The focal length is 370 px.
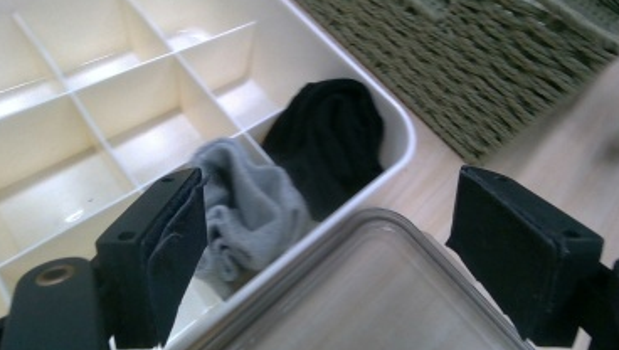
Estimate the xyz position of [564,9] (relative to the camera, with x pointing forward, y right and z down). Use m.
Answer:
(0.190, 0.131, -0.086)

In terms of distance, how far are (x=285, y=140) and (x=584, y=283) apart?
0.466 feet

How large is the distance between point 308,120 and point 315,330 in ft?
0.361

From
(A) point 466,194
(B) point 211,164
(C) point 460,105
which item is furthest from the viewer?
(C) point 460,105

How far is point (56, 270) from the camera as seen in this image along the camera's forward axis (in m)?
0.062

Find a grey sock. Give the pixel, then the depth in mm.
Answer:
(248,209), 142 mm

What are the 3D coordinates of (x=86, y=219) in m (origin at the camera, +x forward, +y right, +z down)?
(0.145, -0.091, 0.018)

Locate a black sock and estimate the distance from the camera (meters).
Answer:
[328,138], 0.169 meters

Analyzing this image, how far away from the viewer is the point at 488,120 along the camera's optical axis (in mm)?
252

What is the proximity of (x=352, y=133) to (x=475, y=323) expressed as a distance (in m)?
0.141

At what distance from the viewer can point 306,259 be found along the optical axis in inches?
8.29

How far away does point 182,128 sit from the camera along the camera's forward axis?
22.7 centimetres

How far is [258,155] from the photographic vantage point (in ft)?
0.591

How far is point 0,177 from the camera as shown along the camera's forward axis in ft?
0.579

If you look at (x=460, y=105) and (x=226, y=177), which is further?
(x=460, y=105)

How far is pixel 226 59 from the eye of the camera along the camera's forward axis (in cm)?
23.2

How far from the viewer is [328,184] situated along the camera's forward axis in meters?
0.163

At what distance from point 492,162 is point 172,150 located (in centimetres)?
23.7

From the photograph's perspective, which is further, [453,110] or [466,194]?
[453,110]
